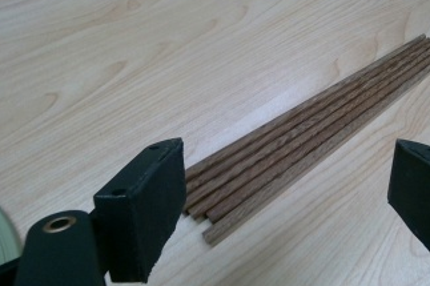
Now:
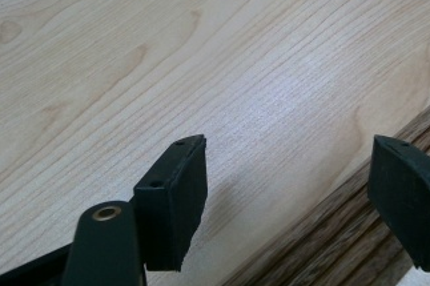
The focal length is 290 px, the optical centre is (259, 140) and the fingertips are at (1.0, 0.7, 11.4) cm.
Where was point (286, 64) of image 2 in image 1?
[296, 37]
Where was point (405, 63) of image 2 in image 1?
[363, 42]
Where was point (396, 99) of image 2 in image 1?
[357, 57]
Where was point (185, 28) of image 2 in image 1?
[239, 13]
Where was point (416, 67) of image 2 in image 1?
[369, 44]
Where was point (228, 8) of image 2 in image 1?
[264, 7]
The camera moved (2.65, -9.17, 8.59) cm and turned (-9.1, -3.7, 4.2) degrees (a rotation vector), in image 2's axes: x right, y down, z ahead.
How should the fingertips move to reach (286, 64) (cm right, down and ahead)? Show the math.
Match in image 1: (296, 37)
Lens distortion: small
With the camera's turn undone = (296, 37) rotated by (9.1, 3.7, -4.2) degrees = (309, -23)
Parallax in y = -23 − 64 = -87 px
Pixels from centre = -23 − 140 = -163 px
Depth = (focal length × move down − pixels from centre × move ahead) ÷ parallax = (290 × (-9.17) − (-163) × 8.59) ÷ (-87) = (-2659.3 − (-1400.17)) ÷ (-87) = -1259.13 ÷ (-87) = 14.5 cm
Right of the camera = (x − centre x) × depth ÷ focal length = (286 − 259) × 14.5 ÷ 290 = 1.4 cm
Down from the camera = (y − centre y) × depth ÷ focal length = (64 − 140) × 14.5 ÷ 290 = -3.8 cm
Offset = (right, down, depth) − fingertips = (1.4, -3.8, 14.5) − (1.0, 0.7, 11.4) = (0.4, -4.5, 3.1) cm
Would closing now pinch that exact spot? no
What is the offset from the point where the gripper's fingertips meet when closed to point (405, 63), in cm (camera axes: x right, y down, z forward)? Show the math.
Match in image 1: (363, 42)
Lens distortion: small
With the camera's turn undone = (363, 42) rotated by (9.1, 3.7, -4.2) degrees = (383, -25)
Parallax in y = -25 − 63 = -88 px
Pixels from centre = -25 − 140 = -165 px
Depth = (focal length × move down − pixels from centre × move ahead) ÷ parallax = (290 × (-9.17) − (-165) × 8.59) ÷ (-88) = (-2659.3 − (-1417.35)) ÷ (-88) = -1241.95 ÷ (-88) = 14.1 cm
Right of the camera = (x − centre x) × depth ÷ focal length = (405 − 259) × 14.1 ÷ 290 = 7.1 cm
Down from the camera = (y − centre y) × depth ÷ focal length = (63 − 140) × 14.1 ÷ 290 = -3.7 cm
Offset = (right, down, depth) − fingertips = (7.1, -3.7, 14.1) − (1.0, 0.7, 11.4) = (6.1, -4.4, 2.7) cm
Would closing now pinch that exact spot? no
